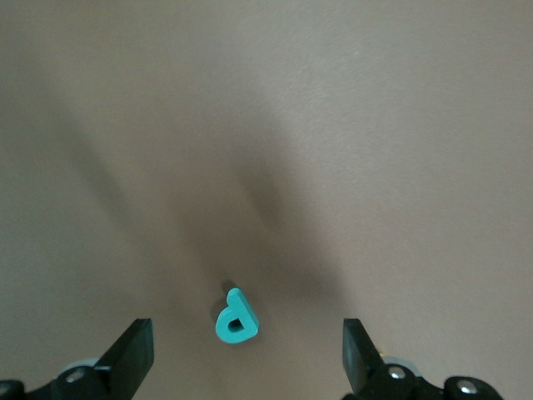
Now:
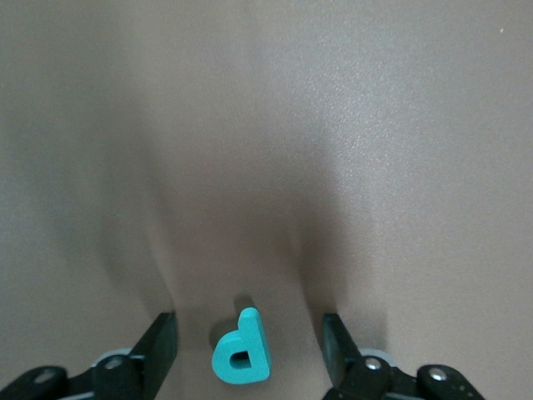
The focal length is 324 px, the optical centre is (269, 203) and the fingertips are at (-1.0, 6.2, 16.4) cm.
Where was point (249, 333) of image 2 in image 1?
[237, 305]
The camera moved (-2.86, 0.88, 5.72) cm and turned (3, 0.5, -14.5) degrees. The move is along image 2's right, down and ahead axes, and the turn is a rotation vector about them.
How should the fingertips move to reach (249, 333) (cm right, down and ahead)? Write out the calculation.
In image 1: (237, 305)
Lens distortion: small
Without the rotation = (237, 305) rotated by (-3, -0.5, 14.5) degrees = (206, 312)
Disparity in x = 206 - 249 = -43 px
Pixels from centre = 206 - 269 = -63 px
Depth = (focal length * move right - pixels from centre * move ahead) / disparity = (324 * (-2.86) - (-63) * 5.72) / (-43) = (-926.64 - (-360.36)) / (-43) = -566.28 / (-43) = 13.2 cm
Right of the camera = (x - centre x) * depth / focal length = (249 - 269) * 13.2 / 324 = -0.8 cm
Down from the camera = (y - centre y) * depth / focal length = (333 - 203) * 13.2 / 324 = 5.3 cm
Offset = (right, down, depth) - fingertips = (-0.8, 5.3, 13.2) - (-1.0, 6.2, 16.4) = (0.2, -0.9, -3.2) cm
If I closed now, would that point be between the fingertips? maybe
